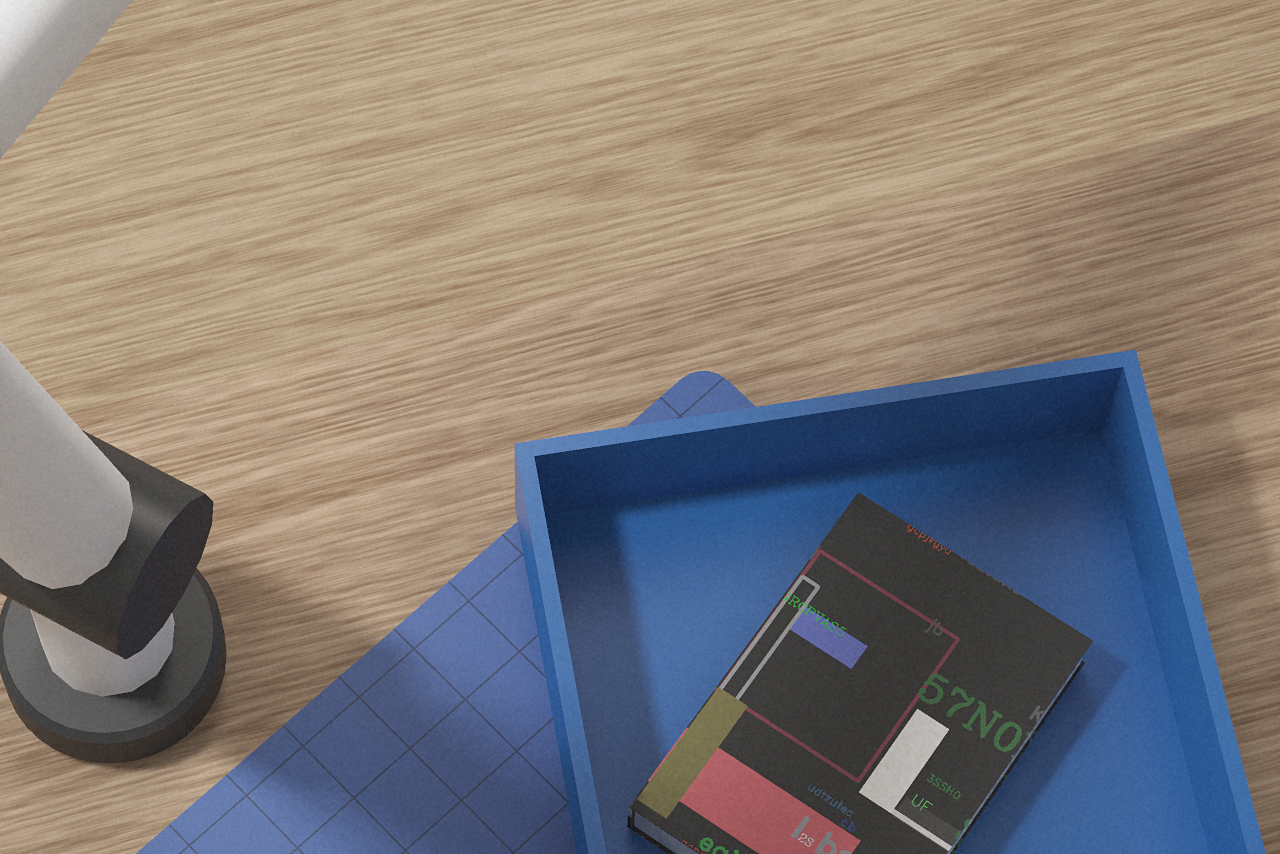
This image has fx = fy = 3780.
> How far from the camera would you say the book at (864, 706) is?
1.77 meters.
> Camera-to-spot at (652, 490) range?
1.83 meters.
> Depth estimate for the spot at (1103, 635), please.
1.82 meters.
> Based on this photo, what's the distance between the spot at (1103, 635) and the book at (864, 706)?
0.13 meters.
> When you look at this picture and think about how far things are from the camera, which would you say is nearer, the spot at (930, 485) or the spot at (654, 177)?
The spot at (930, 485).
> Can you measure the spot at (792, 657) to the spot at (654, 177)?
1.09 meters.
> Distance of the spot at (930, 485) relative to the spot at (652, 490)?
0.14 meters.
